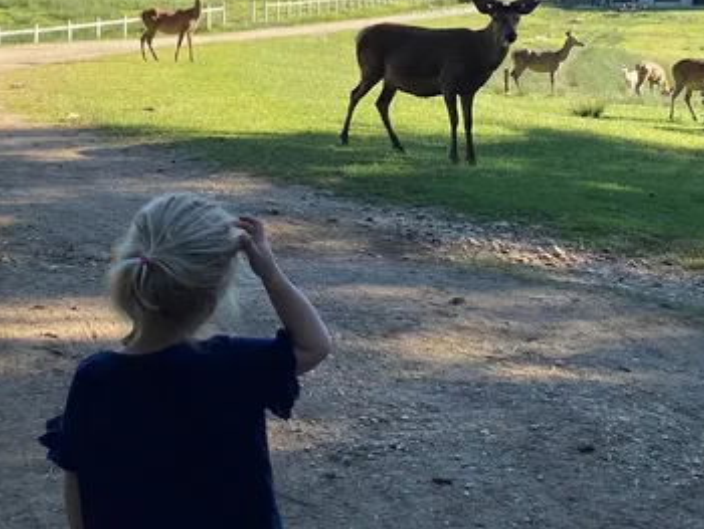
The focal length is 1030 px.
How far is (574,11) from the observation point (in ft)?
225

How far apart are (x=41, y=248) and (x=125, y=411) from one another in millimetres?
6454

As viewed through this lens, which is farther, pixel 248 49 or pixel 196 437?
pixel 248 49

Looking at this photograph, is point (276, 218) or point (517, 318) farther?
point (276, 218)

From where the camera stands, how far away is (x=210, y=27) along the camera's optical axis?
42.9 m

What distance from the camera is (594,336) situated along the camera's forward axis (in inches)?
282

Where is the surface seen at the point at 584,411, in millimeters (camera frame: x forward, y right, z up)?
(5796, 1251, -777)

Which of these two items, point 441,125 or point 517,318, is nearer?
point 517,318

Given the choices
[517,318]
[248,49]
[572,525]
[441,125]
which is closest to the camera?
[572,525]

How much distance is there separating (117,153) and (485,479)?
9.29 meters

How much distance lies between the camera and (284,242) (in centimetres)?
911

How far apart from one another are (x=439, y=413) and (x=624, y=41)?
135 ft

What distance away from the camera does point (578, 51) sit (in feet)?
104

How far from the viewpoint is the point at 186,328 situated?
96.0 inches

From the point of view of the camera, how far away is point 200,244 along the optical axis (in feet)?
7.70

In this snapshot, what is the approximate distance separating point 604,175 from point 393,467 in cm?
873

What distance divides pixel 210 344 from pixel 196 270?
0.24 m

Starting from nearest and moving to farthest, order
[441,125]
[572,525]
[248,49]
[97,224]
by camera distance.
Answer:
[572,525], [97,224], [441,125], [248,49]

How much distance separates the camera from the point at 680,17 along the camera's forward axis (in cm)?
6172

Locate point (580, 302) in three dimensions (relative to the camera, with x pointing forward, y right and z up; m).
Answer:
(7.98, 1.72, -0.27)

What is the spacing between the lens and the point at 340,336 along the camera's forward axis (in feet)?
22.1

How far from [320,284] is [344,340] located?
4.28 feet

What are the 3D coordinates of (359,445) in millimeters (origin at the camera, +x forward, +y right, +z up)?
(5202, 29, -871)
